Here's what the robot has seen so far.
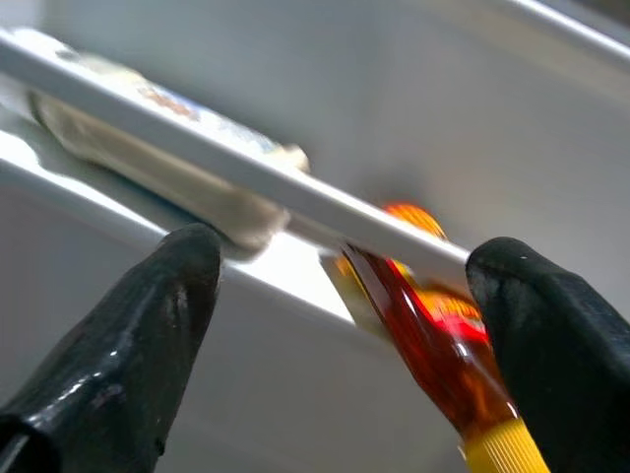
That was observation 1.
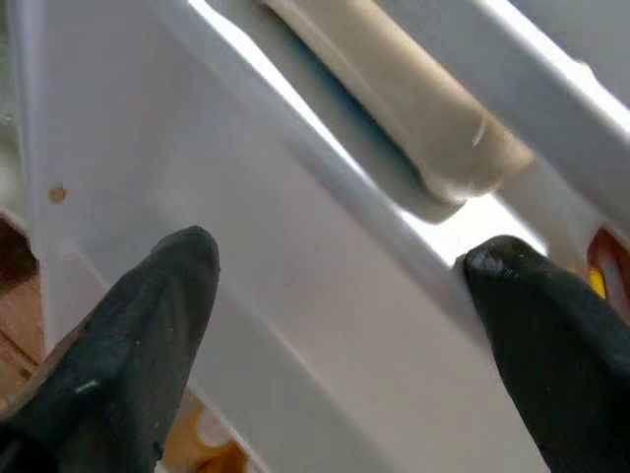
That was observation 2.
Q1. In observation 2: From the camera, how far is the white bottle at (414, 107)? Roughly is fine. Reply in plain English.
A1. It's about 9 cm away.

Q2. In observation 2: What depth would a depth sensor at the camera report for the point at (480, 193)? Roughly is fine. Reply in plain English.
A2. The depth is 10 cm.

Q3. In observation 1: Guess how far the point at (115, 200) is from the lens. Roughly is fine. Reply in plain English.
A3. 17 cm from the camera.

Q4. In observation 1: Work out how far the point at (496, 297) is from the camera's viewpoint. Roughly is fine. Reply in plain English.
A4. Maybe 9 cm.

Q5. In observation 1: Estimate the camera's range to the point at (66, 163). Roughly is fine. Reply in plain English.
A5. Roughly 18 cm from the viewpoint.

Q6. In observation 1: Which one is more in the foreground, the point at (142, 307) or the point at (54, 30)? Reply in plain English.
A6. That's the point at (142, 307).

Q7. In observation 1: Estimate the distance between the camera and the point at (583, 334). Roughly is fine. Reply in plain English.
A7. I'd say 6 cm.

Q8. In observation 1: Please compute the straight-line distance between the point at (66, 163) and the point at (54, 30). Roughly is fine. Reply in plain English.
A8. Best guess: 8 cm.

